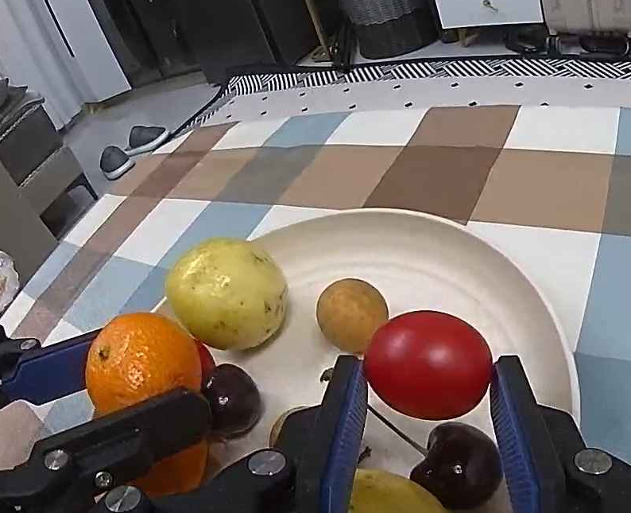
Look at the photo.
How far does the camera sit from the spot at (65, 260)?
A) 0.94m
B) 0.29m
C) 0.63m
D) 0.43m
D) 0.43m
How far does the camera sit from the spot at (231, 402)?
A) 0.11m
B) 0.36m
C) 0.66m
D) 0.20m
D) 0.20m
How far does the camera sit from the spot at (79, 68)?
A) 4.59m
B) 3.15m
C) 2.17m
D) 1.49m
B) 3.15m
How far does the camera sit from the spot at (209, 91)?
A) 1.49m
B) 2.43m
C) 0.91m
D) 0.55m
B) 2.43m
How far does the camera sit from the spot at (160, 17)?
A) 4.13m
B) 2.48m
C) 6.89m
B) 2.48m
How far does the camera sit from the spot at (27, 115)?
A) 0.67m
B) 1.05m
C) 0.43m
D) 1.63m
D) 1.63m
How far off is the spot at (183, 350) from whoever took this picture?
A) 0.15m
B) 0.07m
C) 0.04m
A) 0.15m
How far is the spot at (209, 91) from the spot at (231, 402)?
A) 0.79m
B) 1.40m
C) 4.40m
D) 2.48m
D) 2.48m
